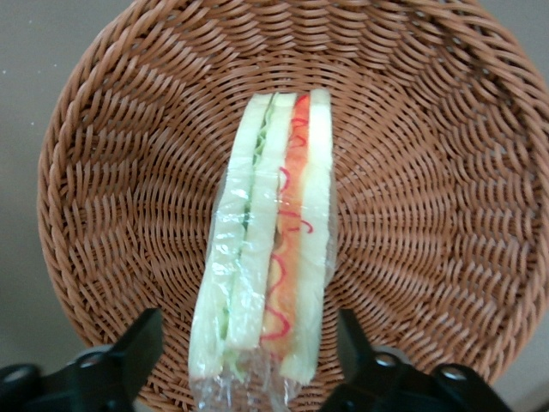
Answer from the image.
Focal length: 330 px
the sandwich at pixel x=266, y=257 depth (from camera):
14cm
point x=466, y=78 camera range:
17cm
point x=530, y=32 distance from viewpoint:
21cm
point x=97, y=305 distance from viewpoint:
21cm
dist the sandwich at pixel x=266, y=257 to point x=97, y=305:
14cm
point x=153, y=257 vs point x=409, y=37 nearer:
point x=409, y=37
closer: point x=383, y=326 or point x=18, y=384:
point x=18, y=384
